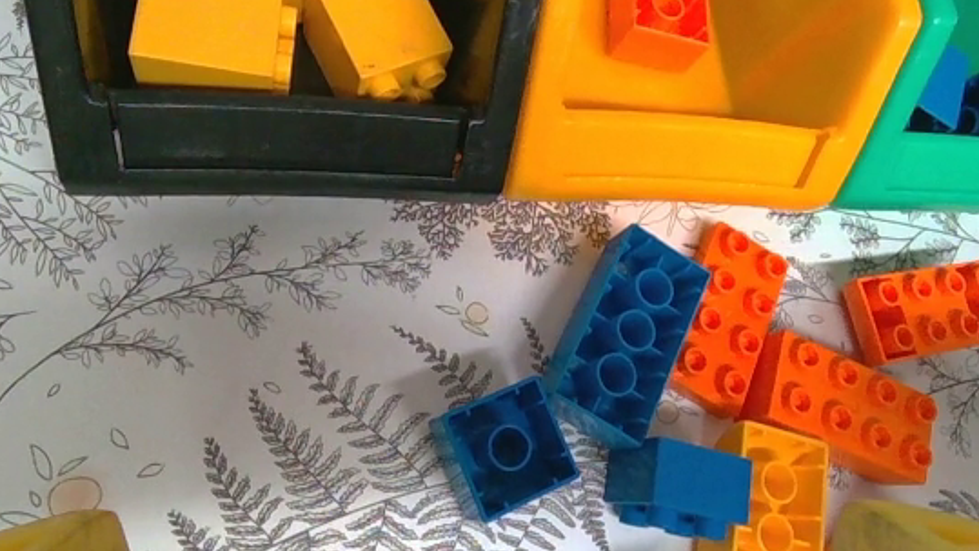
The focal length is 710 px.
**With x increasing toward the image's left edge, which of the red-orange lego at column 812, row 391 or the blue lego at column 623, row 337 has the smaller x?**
the red-orange lego

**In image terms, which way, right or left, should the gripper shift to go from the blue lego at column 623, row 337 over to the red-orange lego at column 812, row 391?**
right

